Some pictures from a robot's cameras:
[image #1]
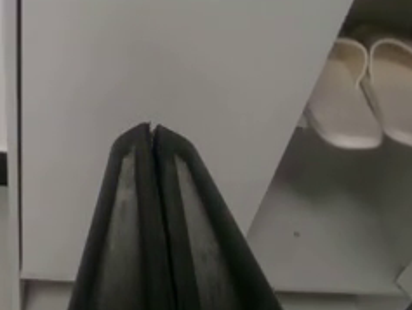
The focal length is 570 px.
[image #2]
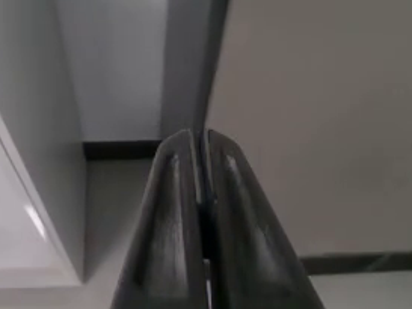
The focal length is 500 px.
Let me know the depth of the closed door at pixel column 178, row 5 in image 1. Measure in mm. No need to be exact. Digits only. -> 465
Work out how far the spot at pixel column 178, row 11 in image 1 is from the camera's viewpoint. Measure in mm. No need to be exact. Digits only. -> 469
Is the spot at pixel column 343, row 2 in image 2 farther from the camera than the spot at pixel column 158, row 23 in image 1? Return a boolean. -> False
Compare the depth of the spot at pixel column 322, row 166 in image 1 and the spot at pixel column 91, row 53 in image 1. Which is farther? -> spot at pixel column 322, row 166 in image 1
